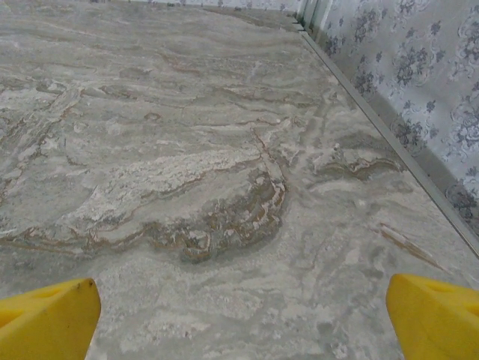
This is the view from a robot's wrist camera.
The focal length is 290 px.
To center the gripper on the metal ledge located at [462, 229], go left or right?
right
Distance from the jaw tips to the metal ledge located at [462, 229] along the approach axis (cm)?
13.5
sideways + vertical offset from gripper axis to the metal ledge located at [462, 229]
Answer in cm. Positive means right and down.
(18.9, 7.1)
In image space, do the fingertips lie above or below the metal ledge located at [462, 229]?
below
